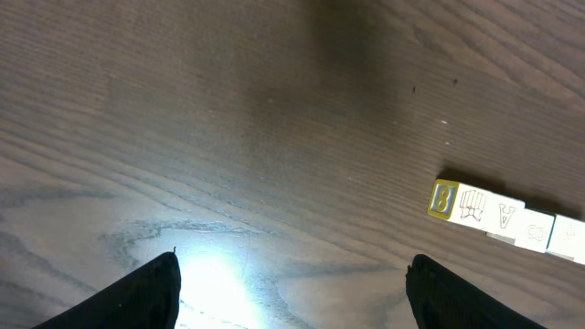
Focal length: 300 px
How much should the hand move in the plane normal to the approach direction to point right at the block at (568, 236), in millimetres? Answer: 222 millimetres to the right and 84 millimetres down
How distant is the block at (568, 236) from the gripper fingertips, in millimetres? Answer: 265 millimetres
